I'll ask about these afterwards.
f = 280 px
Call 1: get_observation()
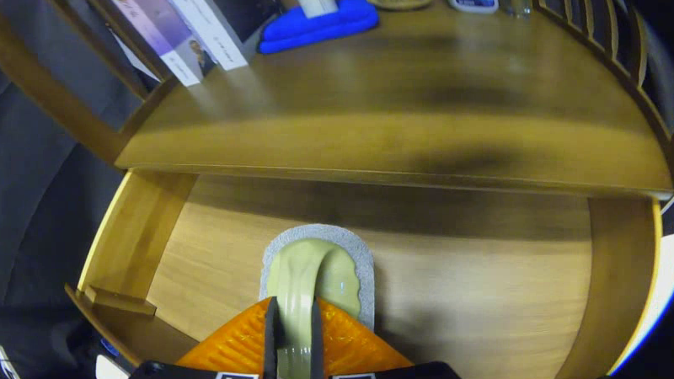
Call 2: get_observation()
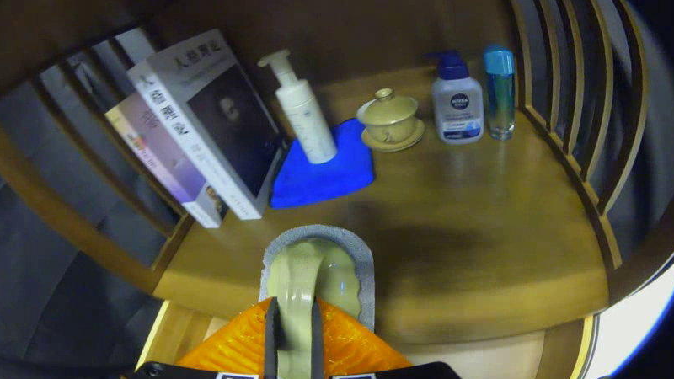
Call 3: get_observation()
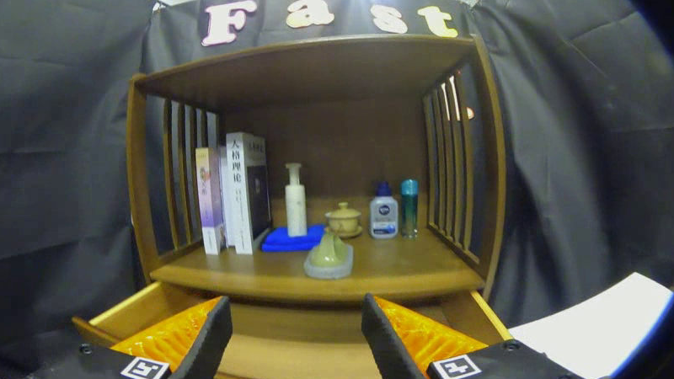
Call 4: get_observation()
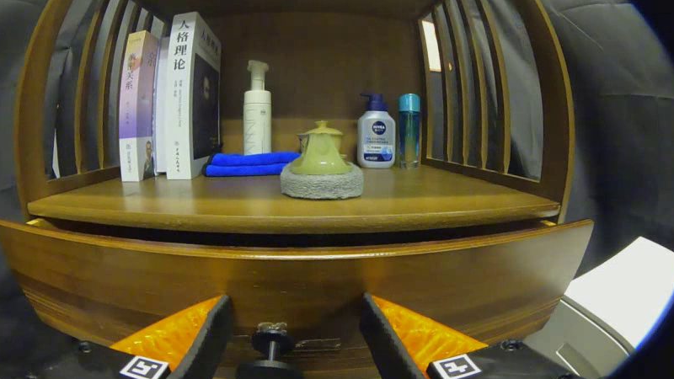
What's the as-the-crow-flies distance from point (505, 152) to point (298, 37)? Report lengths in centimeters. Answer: 43.7
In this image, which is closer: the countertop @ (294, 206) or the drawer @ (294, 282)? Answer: drawer
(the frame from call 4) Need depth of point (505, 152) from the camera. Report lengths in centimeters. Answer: 30.4
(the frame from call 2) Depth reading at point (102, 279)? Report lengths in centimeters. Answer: 58.2
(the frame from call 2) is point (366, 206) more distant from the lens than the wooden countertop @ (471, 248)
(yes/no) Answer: yes
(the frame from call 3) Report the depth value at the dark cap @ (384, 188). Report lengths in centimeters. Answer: 59.5
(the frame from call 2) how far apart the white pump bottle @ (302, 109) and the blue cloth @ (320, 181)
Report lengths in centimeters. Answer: 10.6
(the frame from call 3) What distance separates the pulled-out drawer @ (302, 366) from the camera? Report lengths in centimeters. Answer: 29.8
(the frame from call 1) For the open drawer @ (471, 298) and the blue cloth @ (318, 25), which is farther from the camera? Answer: blue cloth
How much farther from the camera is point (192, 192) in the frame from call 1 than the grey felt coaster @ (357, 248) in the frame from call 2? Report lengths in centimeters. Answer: 16.0
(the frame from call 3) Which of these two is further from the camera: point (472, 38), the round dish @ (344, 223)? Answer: round dish @ (344, 223)
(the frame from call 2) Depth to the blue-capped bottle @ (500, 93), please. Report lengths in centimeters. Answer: 27.1
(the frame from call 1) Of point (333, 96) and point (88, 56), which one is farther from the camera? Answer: point (88, 56)
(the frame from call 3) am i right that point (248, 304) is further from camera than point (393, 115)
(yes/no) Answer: no
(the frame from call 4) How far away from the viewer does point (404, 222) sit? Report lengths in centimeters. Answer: 17.7
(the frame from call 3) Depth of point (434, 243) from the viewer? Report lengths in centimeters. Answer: 53.7
